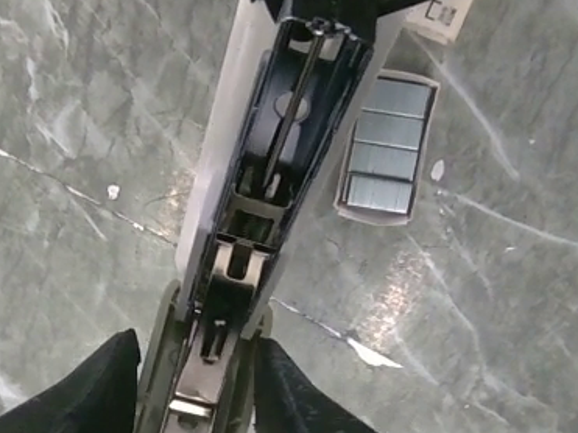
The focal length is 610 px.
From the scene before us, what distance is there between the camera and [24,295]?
0.285 metres

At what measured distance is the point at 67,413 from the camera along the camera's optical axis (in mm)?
88

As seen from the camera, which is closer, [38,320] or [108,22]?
[108,22]

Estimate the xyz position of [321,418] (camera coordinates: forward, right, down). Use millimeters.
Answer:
(92, 5, 31)

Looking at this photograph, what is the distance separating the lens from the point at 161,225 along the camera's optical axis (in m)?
0.276

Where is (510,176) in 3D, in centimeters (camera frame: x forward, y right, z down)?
(26.7, 9.1, -1.6)

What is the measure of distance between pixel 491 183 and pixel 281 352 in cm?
16.8

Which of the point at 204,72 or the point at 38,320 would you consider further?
the point at 38,320

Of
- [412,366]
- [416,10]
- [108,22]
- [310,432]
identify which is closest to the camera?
[310,432]

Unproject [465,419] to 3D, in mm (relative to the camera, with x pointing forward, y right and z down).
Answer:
(286, 82, 95)

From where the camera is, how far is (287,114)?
0.370 ft

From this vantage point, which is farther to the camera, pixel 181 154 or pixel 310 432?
pixel 181 154

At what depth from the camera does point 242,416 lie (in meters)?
0.143

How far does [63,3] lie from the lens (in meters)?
0.262

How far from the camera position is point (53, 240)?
0.918 ft

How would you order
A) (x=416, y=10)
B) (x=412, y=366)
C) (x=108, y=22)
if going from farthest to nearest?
(x=412, y=366) > (x=108, y=22) > (x=416, y=10)

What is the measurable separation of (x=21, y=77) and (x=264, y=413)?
21.7 cm

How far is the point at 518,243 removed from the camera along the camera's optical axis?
271 millimetres

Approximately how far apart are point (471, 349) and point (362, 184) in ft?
0.303

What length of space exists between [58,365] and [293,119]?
0.757ft

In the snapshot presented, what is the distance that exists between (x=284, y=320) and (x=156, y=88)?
0.119 m

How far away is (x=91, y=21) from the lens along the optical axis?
263mm

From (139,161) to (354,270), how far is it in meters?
0.108
